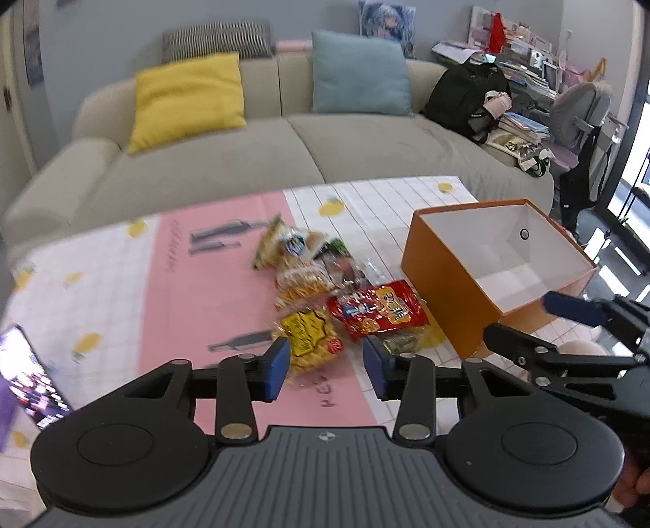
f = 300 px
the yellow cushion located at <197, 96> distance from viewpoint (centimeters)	90.1
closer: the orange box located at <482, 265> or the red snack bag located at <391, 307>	red snack bag
